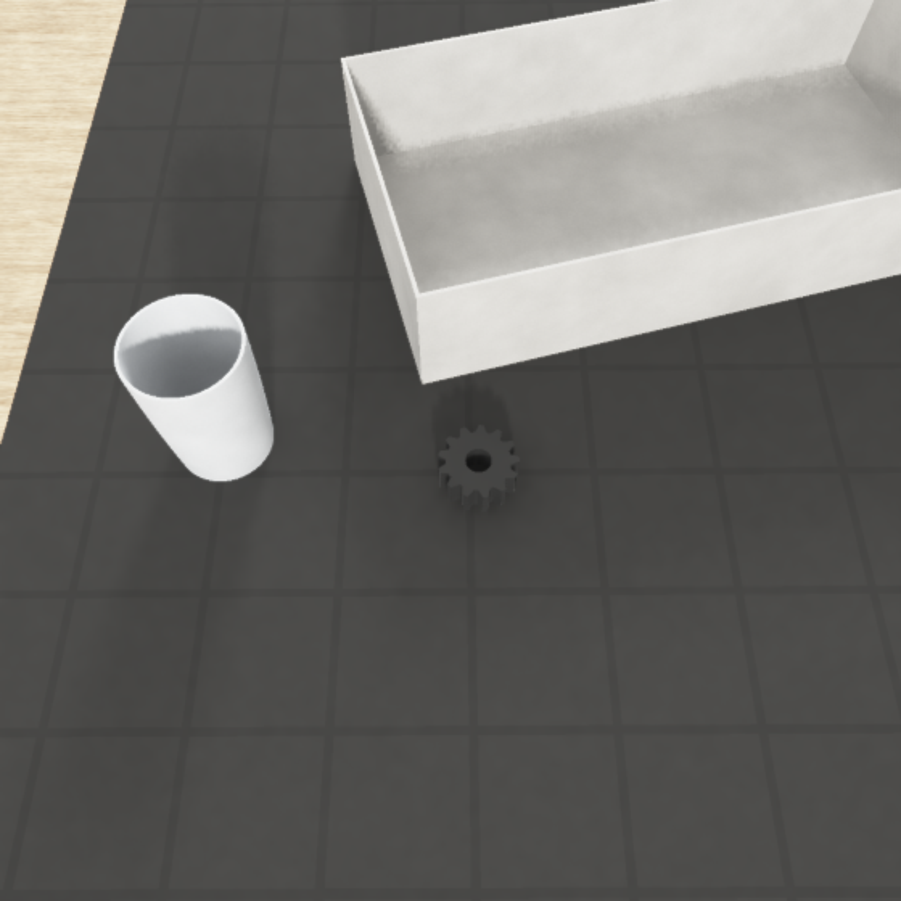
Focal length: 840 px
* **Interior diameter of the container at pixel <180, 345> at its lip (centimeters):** 4.6
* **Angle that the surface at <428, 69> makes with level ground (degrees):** 90
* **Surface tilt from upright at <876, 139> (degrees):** 90
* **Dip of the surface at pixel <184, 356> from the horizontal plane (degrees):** 88
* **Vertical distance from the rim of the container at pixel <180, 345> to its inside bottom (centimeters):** 6.6
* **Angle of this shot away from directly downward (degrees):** 28
